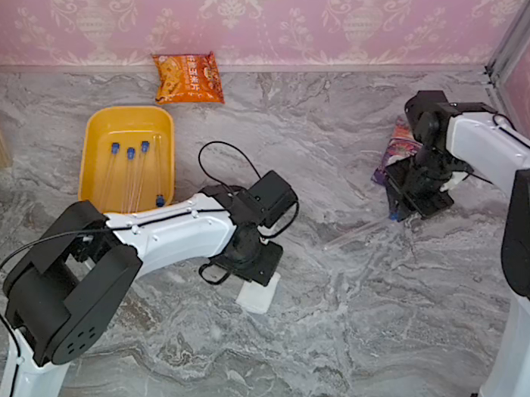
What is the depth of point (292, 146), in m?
1.103
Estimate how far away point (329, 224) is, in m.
0.993
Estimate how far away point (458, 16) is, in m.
1.159
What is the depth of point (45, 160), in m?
1.082
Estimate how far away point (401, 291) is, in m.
0.915
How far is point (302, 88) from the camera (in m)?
1.202
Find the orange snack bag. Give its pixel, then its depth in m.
(194, 77), 1.166 m
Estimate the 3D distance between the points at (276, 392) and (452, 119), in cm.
46.2
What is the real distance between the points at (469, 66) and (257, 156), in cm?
56.5
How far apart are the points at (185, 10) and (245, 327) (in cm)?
61.5
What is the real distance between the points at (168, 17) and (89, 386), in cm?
69.7
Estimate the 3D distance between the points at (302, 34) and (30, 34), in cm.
57.8
